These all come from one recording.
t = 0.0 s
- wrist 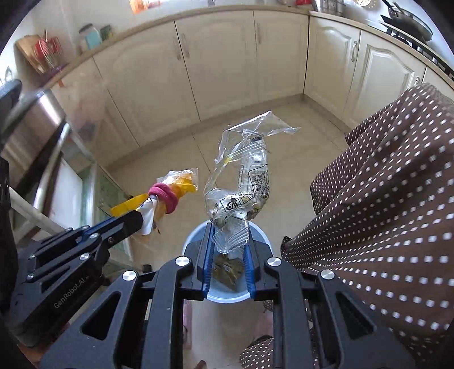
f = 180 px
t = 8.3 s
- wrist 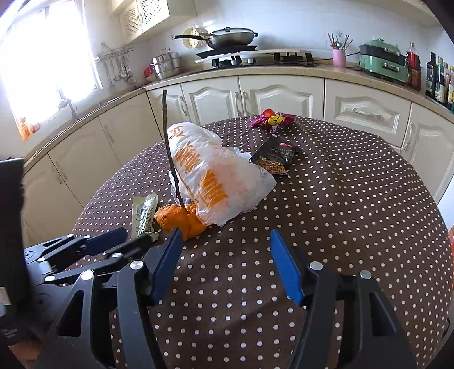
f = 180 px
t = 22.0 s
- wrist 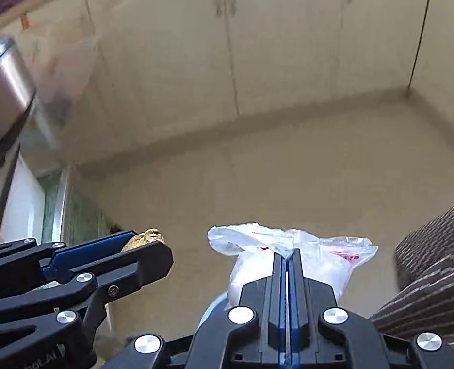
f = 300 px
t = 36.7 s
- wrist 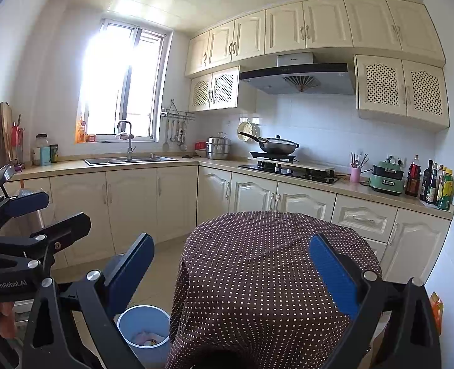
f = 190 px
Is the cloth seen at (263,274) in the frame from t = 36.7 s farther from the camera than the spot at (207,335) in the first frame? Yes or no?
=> no
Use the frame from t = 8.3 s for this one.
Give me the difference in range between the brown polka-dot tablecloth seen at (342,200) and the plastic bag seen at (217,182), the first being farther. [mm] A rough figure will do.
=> about 42 mm
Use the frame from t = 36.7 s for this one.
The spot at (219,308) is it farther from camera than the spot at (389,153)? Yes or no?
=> no
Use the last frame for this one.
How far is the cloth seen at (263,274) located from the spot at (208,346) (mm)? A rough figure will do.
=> about 210 mm
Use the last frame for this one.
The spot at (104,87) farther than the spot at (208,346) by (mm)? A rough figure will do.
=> about 1203 mm
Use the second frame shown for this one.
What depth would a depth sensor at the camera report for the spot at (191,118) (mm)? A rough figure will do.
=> about 1112 mm
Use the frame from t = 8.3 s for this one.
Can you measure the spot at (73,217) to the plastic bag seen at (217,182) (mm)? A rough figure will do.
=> about 1330 mm
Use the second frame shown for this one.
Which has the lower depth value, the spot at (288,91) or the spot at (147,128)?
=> the spot at (288,91)
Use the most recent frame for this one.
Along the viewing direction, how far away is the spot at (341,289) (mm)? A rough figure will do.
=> about 70 mm
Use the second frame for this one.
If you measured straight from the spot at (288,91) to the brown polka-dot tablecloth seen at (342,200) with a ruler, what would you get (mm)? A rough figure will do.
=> about 676 mm
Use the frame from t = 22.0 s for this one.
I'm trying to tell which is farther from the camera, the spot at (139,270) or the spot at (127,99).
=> the spot at (127,99)
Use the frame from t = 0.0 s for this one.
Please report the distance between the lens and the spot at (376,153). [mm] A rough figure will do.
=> about 136 mm
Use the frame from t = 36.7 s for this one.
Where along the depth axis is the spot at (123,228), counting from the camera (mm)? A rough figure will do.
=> about 1334 mm
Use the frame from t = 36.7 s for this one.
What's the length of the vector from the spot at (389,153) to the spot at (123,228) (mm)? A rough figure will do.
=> about 2191 mm
